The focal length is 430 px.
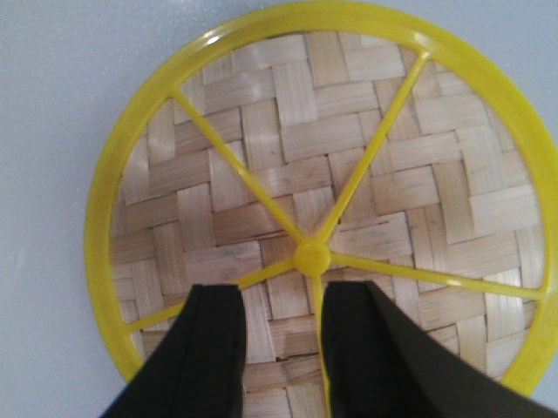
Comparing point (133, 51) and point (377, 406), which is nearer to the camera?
point (377, 406)

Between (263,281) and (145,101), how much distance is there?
0.324 feet

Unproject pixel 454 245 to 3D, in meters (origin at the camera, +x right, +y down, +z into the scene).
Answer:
(0.071, 0.019, 0.173)

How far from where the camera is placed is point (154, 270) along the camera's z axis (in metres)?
0.191

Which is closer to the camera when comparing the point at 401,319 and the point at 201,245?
the point at 401,319

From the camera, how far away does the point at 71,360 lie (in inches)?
8.77

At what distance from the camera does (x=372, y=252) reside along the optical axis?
170 millimetres

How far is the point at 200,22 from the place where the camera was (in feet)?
0.709

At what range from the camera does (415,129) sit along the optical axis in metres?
0.177

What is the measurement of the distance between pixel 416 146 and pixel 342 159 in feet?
0.101

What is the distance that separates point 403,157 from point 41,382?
0.697 feet

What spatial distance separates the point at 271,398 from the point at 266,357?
1.9cm

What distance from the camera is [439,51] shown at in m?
0.184

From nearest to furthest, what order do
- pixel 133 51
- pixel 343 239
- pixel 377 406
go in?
1. pixel 377 406
2. pixel 343 239
3. pixel 133 51

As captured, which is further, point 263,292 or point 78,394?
point 78,394

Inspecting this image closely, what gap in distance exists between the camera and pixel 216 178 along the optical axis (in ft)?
0.597

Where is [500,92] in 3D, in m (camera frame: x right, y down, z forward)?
(0.094, -0.045, 0.182)

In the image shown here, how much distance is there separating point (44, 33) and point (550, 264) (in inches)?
10.36

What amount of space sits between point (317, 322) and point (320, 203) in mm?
48

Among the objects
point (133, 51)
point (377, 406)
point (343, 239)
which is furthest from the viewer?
point (133, 51)

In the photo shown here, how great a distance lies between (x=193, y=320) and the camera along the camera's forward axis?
0.307ft

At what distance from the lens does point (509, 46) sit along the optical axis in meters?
0.201

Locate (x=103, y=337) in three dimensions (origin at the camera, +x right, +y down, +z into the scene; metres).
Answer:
(-0.081, 0.065, 0.202)
